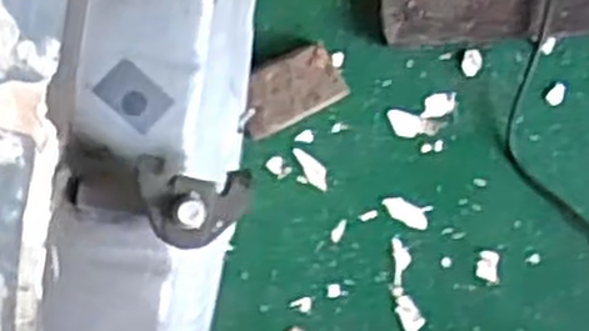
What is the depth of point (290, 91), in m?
0.97
